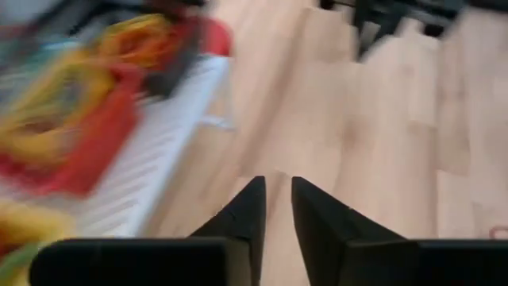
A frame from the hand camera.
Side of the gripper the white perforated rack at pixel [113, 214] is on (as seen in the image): left
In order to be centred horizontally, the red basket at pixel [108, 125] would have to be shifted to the right.
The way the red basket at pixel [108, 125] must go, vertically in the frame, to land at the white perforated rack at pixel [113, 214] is down.
